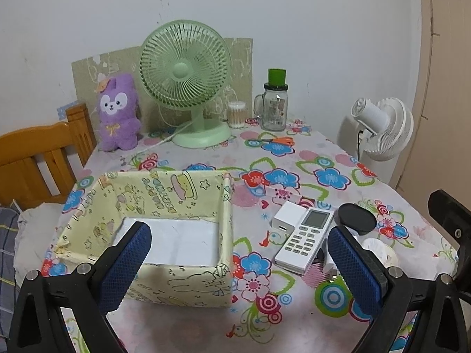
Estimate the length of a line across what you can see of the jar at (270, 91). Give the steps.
True span ≈ 18.7 cm
Opposite edges: (270, 131), (271, 68)
Span in pixels = √((271 - 270)² + (131 - 68)²) = 63 px
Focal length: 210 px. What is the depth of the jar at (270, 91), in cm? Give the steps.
Distance = focal length × true span / span in pixels = 210 × 18.7 / 63 = 62.3 cm
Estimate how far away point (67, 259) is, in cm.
15.0
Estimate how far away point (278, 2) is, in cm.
56.0
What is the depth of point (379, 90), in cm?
85.9
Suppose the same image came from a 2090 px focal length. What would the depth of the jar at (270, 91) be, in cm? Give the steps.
Distance = focal length × true span / span in pixels = 2090 × 18.7 / 63 = 620.4 cm
